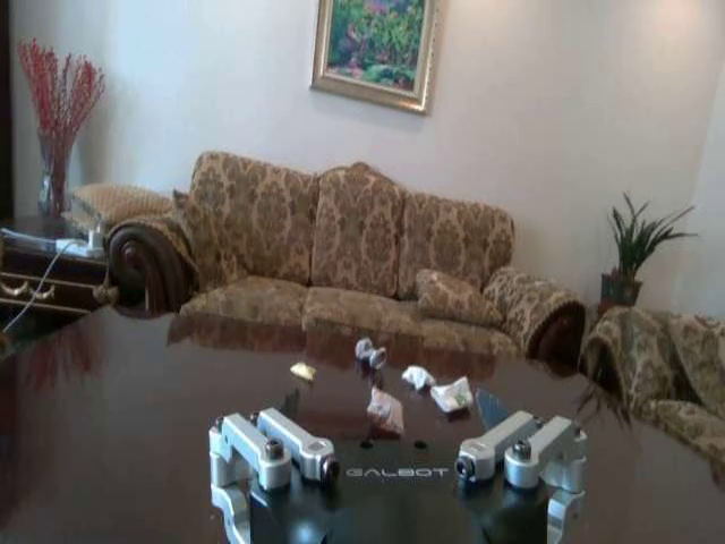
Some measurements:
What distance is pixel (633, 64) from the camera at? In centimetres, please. Somewhere near 269 cm.
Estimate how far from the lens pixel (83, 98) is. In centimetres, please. Roughly 226 cm.
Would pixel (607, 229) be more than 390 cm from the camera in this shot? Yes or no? no
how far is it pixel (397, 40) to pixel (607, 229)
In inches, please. approx 76 in
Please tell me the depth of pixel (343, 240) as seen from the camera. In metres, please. 2.28 m from the camera.
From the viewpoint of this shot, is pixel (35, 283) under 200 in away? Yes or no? yes
